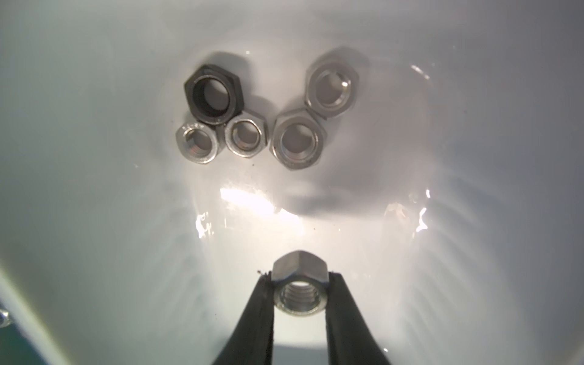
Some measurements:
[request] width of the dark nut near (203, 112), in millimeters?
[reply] 22 millimeters.
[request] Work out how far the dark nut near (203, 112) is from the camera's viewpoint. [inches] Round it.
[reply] 3 inches.
